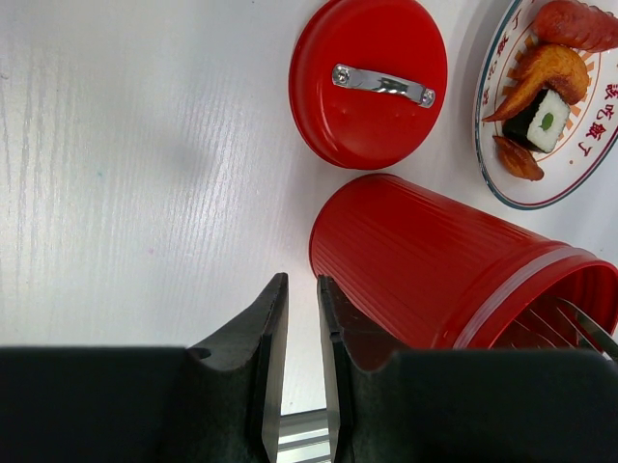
1. How far is the spot at pixel 111,249 from where the picture was taken?
I'd say 22.0 cm.
2. how far apart the spot at pixel 204,84 and the spot at pixel 215,30
It comes to 2.9 cm.
3. Say the depth of the spot at pixel 91,130.
Depth: 19.4 cm.
4. Depth of the spot at pixel 277,200 from the viewer?
It's 25.4 cm away.
